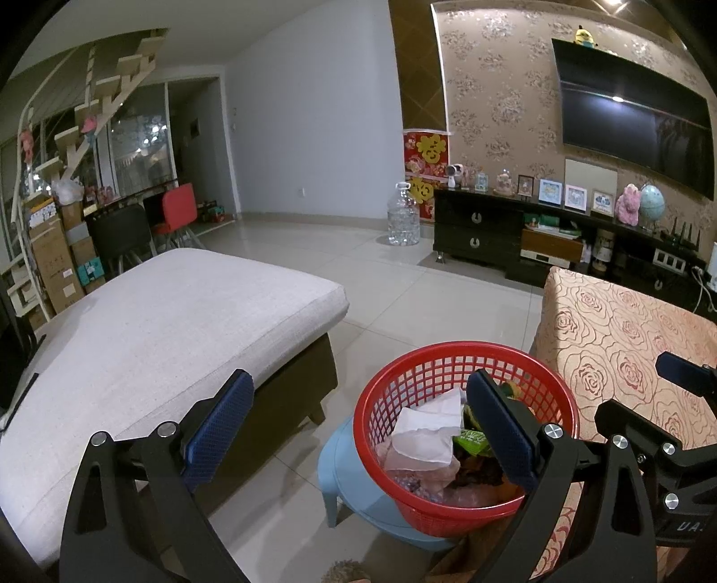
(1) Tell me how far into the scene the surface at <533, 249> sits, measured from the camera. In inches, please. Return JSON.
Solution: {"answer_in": 49.1}
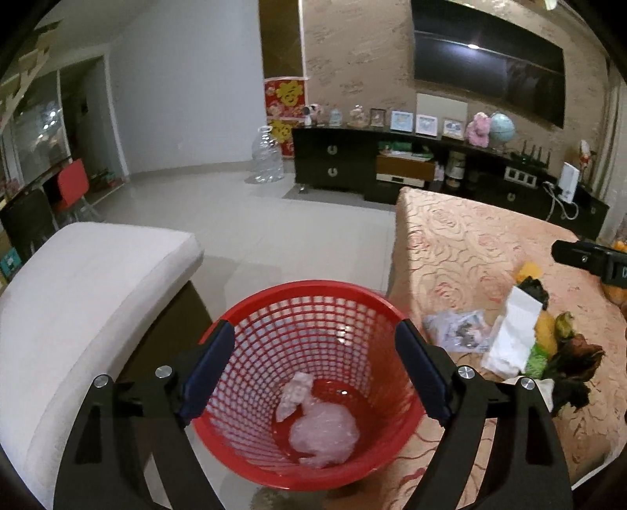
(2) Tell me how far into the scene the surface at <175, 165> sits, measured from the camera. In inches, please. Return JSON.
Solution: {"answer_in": 88.2}
